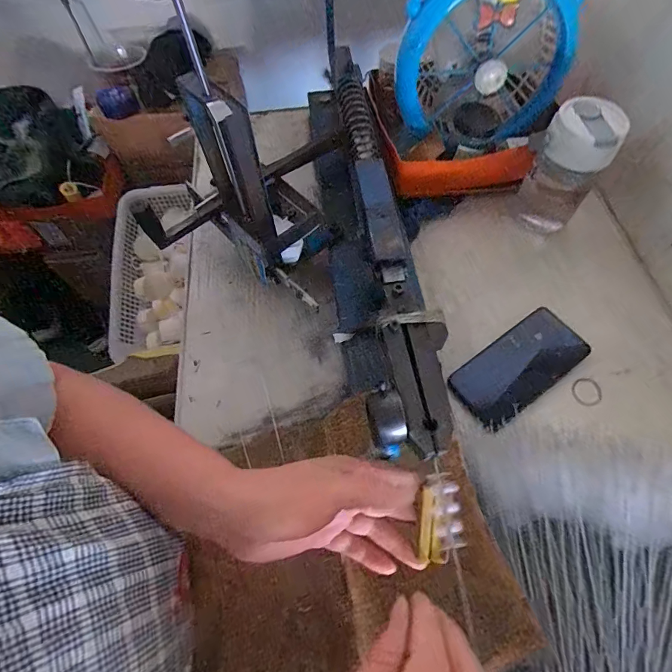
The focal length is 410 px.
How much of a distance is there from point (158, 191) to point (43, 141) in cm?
23.0

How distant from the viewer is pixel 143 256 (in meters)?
0.851

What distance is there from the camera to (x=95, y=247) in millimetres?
933

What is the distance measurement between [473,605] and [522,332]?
0.951 ft

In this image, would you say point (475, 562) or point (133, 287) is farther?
point (133, 287)

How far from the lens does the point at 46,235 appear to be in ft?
2.954

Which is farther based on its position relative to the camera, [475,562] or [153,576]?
[475,562]

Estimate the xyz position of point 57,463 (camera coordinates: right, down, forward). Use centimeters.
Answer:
(-15.8, 7.1, 23.8)

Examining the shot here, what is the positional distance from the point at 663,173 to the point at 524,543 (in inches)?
18.03

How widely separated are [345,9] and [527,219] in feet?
2.149

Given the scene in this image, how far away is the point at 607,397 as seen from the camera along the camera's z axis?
45.1 centimetres

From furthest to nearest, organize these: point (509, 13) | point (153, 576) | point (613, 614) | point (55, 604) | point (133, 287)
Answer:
point (133, 287) → point (509, 13) → point (613, 614) → point (153, 576) → point (55, 604)

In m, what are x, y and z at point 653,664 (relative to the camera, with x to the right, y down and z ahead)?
(0.234, 0.241, 0.304)

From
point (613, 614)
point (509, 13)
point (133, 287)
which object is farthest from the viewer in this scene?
point (133, 287)

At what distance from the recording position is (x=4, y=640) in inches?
7.22

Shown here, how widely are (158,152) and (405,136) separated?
1.880 ft

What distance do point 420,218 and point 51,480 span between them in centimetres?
49.5

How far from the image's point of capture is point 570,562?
331 mm

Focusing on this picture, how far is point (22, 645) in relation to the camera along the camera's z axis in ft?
0.615

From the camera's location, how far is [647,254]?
0.506 m

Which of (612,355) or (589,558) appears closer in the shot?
(589,558)

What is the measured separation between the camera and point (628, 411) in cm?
44.4

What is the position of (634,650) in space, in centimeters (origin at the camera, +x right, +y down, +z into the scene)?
(22.2, 23.3, 30.8)
